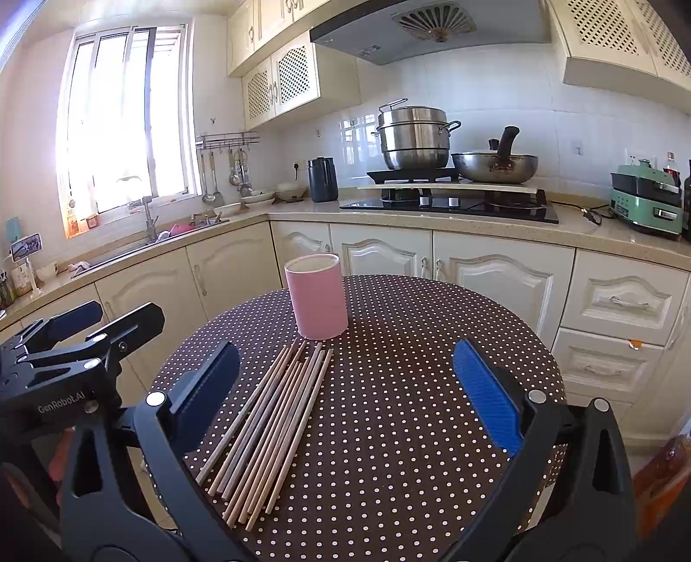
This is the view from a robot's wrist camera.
far object the point at x=472, y=425 vs the point at x=140, y=226:
The point at x=140, y=226.
the point at x=432, y=72 distance to camera:
100.4 centimetres.
the point at x=482, y=407 depth from viewpoint:
7.9 centimetres.
far object the point at x=416, y=68 vs the point at x=426, y=360:
The point at x=416, y=68.
range to the point at x=334, y=193:
135.3 centimetres.
